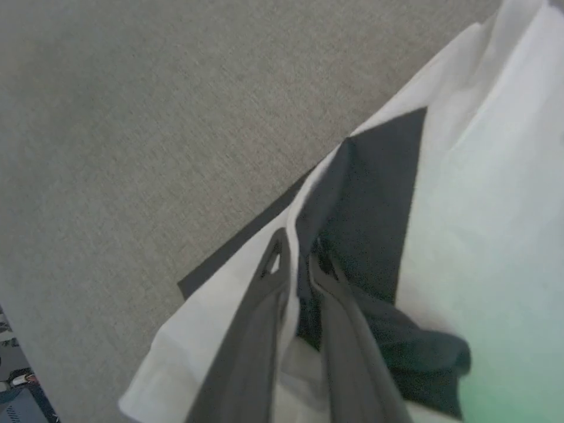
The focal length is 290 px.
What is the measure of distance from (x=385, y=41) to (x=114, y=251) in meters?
0.173

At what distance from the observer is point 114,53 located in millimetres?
176

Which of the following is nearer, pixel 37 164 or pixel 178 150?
pixel 178 150

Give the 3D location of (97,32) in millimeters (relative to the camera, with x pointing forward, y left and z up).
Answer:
(184, 118, 115)

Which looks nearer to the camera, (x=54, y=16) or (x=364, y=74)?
(x=364, y=74)

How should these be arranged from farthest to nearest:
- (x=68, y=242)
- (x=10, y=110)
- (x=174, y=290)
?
(x=10, y=110)
(x=68, y=242)
(x=174, y=290)

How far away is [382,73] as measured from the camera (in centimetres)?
13.8

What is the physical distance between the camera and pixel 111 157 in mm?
161

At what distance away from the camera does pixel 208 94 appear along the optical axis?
0.501ft

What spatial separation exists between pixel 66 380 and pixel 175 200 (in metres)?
0.107

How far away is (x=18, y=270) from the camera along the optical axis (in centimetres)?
16.4

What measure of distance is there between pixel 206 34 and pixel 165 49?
0.084 ft

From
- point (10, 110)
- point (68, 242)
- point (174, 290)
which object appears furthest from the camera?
point (10, 110)

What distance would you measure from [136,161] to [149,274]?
6.0 centimetres

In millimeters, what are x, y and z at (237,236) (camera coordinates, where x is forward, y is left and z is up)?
(132, 20, -11)

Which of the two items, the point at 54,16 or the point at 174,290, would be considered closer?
the point at 174,290

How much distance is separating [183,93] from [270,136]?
0.191ft

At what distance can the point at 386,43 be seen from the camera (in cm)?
14.3

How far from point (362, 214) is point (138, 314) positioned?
0.369 ft

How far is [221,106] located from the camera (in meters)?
0.149

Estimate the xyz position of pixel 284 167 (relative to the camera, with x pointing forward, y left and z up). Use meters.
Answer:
(0.134, -0.001, 0.020)

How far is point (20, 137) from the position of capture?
0.181m

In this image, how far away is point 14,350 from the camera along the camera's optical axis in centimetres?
16.2
